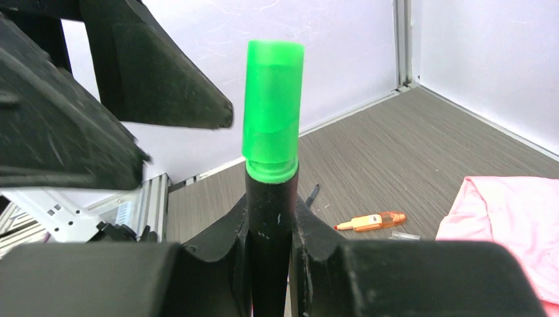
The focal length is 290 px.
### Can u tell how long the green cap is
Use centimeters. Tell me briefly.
The length of the green cap is about 3.7 cm.

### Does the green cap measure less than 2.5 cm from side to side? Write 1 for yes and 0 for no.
1

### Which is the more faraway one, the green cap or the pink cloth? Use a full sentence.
For the green cap versus the pink cloth, the deeper object is the pink cloth.

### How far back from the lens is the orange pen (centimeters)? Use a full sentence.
The camera sees the orange pen at a depth of 47.0 cm.

